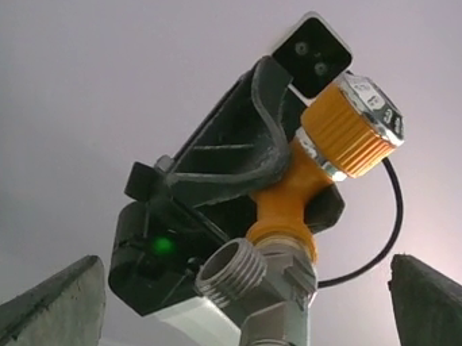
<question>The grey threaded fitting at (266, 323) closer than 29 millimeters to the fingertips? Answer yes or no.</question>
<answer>Yes.</answer>
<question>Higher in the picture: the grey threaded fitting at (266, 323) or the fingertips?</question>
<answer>The fingertips.</answer>
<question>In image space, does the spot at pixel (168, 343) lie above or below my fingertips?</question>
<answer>Below.</answer>
